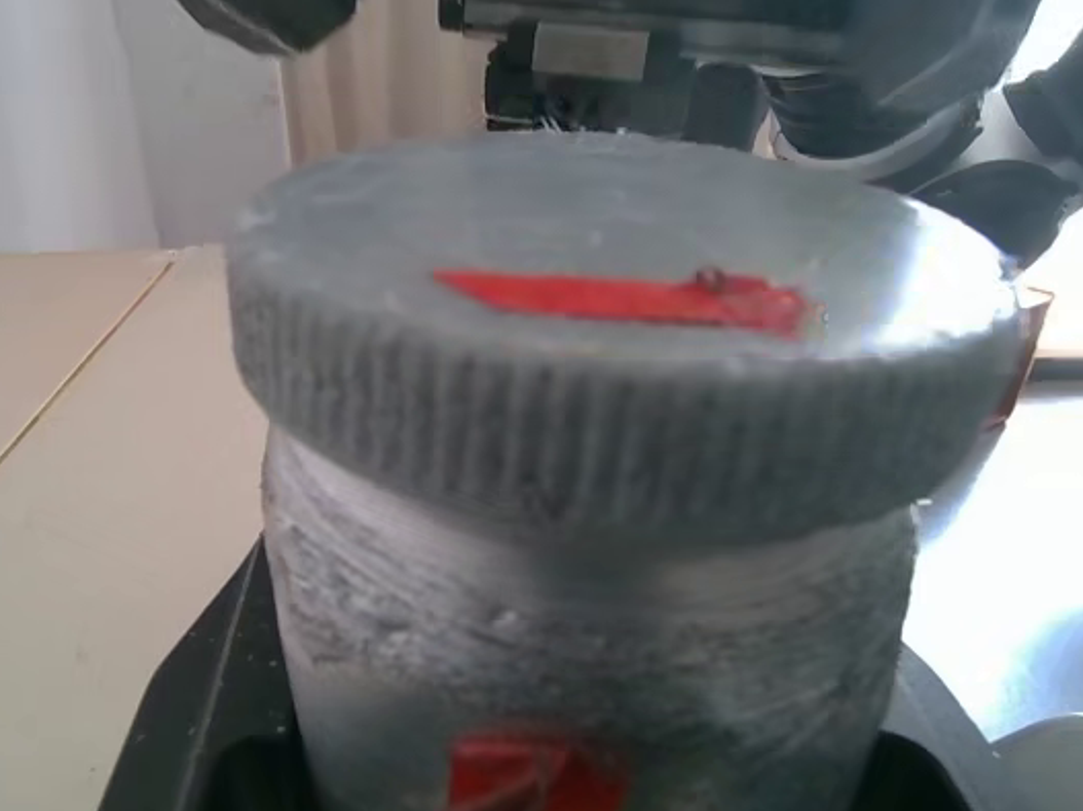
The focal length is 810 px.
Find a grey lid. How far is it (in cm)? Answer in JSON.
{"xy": [695, 434], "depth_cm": 4.8}
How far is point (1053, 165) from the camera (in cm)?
26.6
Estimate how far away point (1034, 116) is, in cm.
26.4
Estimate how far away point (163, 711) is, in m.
0.062
